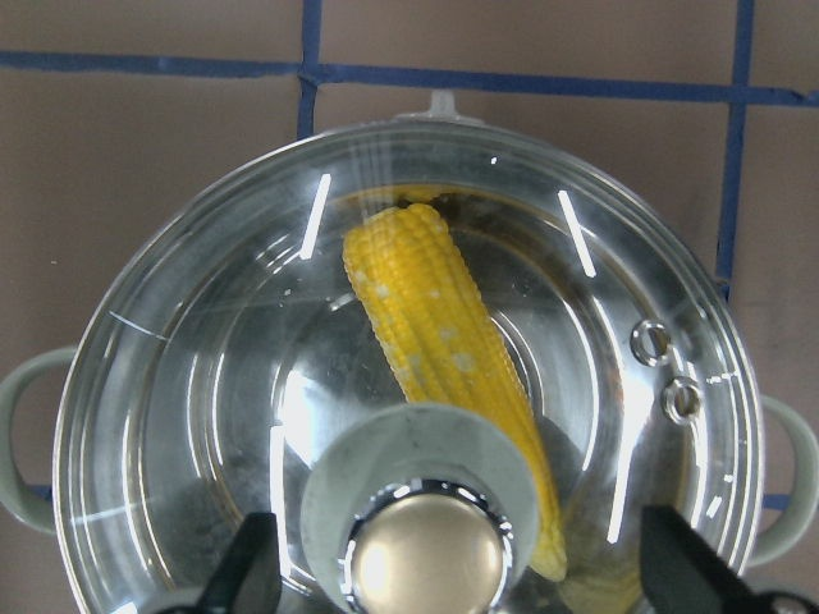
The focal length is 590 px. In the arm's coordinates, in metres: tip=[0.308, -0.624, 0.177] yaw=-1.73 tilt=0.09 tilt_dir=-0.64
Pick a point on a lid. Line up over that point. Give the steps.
Lid: pixel (232, 354)
Where the gripper would land: (457, 525)
Error right in the picture ≈ -0.090 m
Error up in the picture ≈ 0.037 m
Picture right, in the arm's axes = (cos(yaw), sin(yaw)) = (cos(-1.73), sin(-1.73)) = (-0.159, -0.987)
Picture up, in the arm's axes = (-sin(yaw), cos(yaw)) = (0.987, -0.159)
Move = error right · picture right + error up · picture up = -0.090 · (-0.159, -0.987) + 0.037 · (0.987, -0.159) = (0.051, 0.083) m
New position = tip + move = (0.308, -0.624) + (0.051, 0.083) = (0.359, -0.541) m
Length of the move = √(0.051² + 0.083²) = 0.097 m
Lined up already (within 0.02 m)? 0.097 ≥ 0.02, so no
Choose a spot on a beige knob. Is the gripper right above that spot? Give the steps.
Beige knob: pixel (428, 555)
Where the gripper would land: (457, 525)
Error right in the picture ≈ -0.009 m
Error up in the picture ≈ 0.000 m
Picture right, in the arm's axes = (cos(yaw), sin(yaw)) = (cos(-1.73), sin(-1.73)) = (-0.159, -0.987)
Picture up, in the arm's axes = (-sin(yaw), cos(yaw)) = (0.987, -0.159)
Move = error right · picture right + error up · picture up = -0.009 · (-0.159, -0.987) + 0.000 · (0.987, -0.159) = (0.001, 0.009) m
New position = tip + move = (0.308, -0.624) + (0.001, 0.009) = (0.309, -0.615) m
Length of the move = √(0.001² + 0.009²) = 0.009 m
Lined up (within 0.02 m)? 0.009 < 0.02, so yes
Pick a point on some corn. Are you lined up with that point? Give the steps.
Corn: pixel (416, 291)
Where the gripper would land: (457, 525)
Error right in the picture ≈ -0.007 m
Error up in the picture ≈ 0.064 m
Picture right, in the arm's axes = (cos(yaw), sin(yaw)) = (cos(-1.73), sin(-1.73)) = (-0.159, -0.987)
Picture up, in the arm's axes = (-sin(yaw), cos(yaw)) = (0.987, -0.159)
Move = error right · picture right + error up · picture up = -0.007 · (-0.159, -0.987) + 0.064 · (0.987, -0.159) = (0.064, -0.003) m
New position = tip + move = (0.308, -0.624) + (0.064, -0.003) = (0.372, -0.627) m
Length of the move = √(0.064² + (-0.003)²) = 0.064 m
Lined up (within 0.02 m)? 0.064 ≥ 0.02, so no
